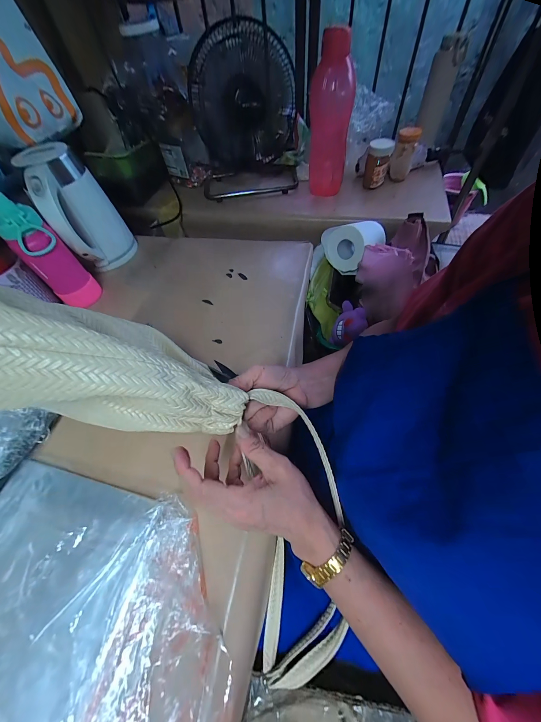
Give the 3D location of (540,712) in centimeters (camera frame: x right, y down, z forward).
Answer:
(15.4, 20.1, 14.9)

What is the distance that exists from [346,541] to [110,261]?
70.1 cm

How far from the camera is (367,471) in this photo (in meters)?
0.249

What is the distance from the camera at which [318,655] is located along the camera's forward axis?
0.309 meters

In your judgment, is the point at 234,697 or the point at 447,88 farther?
the point at 447,88

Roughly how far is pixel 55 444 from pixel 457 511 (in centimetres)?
49.9

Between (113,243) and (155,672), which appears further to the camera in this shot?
(113,243)

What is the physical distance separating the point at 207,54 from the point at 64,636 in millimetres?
1028

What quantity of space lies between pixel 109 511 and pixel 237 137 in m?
1.011

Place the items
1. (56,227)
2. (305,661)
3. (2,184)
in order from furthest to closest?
(2,184) > (56,227) > (305,661)

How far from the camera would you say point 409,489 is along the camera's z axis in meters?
0.205

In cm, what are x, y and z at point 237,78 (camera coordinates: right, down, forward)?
(-7.6, -65.1, 60.2)

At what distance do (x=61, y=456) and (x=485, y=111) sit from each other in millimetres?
1632

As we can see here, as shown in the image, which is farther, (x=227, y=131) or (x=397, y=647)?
(x=227, y=131)

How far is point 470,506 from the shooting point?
15.7 cm

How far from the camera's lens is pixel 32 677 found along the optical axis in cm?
26.2

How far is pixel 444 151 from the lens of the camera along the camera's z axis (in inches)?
32.32

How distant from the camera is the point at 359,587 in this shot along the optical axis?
0.743 feet

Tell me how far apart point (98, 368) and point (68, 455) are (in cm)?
28.4

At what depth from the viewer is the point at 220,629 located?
0.270 meters

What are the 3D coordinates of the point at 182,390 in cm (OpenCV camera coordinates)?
(-7.8, 2.6, 23.2)

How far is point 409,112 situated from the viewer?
1.887 meters

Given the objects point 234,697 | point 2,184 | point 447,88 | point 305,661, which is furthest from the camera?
point 447,88
